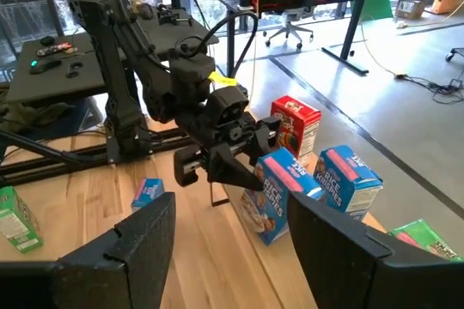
L/R offset from the fingertips to the red box located at (299, 116) ... right: 13.5 centimeters
fingers to the red box located at (299, 116) forward along the tool axis ... 34.7 centimeters
lateral correction for the blue box located at (351, 183) ... right
the blue box located at (351, 183) forward offset from the gripper tips along the gripper's pointing direction ... 20.2 centimeters
